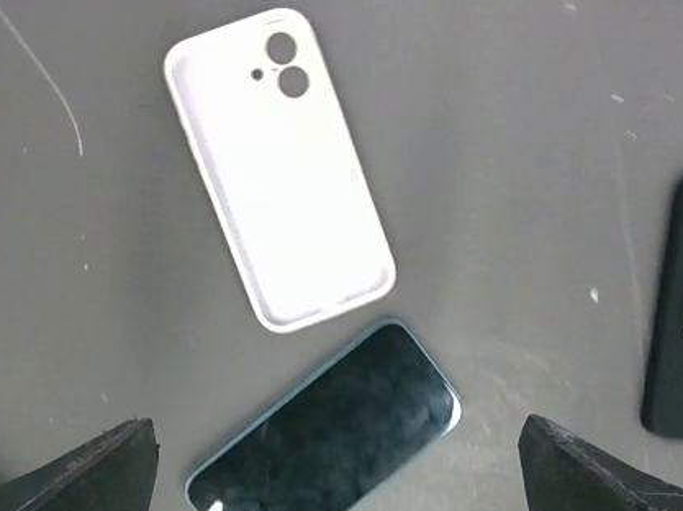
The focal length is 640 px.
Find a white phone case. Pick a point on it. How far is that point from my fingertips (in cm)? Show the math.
Where the fingertips would meet: pixel (335, 435), depth ~ 14.9 cm
White phone case: pixel (277, 159), depth ~ 32.6 cm
Ahead = object depth - fingertip depth = 32.6 - 14.9 = 17.7 cm
Right of the fingertips ~ -2.8 cm
Down from the fingertips ~ -11.8 cm
Distance = sqrt(ahead**2 + right**2 + down**2) = sqrt(17.7**2 + (-2.8)**2 + (-11.8)**2) = 21.5 cm
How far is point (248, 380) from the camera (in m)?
0.341
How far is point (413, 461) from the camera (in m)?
0.355
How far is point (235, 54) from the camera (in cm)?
31.9
